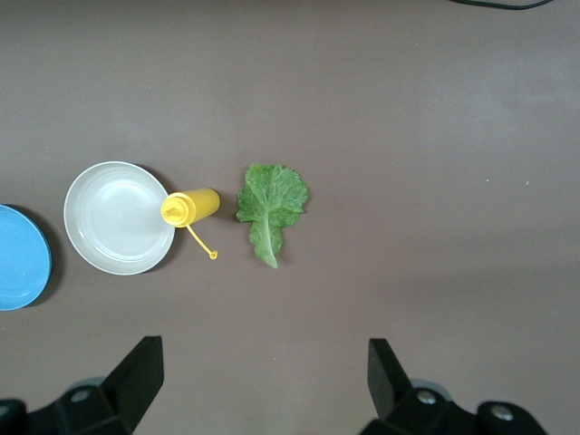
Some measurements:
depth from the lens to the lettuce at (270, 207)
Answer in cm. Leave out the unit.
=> 58.3
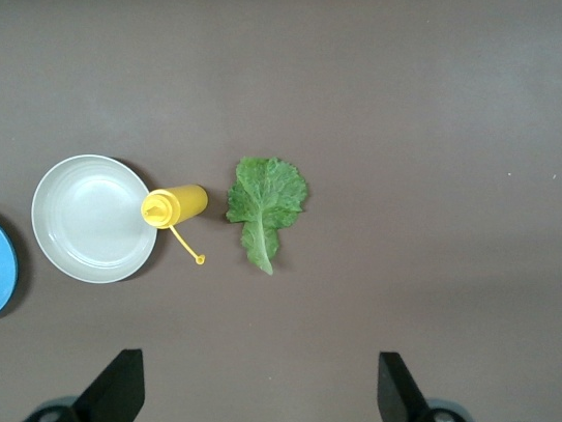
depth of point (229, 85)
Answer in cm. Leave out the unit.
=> 59.4
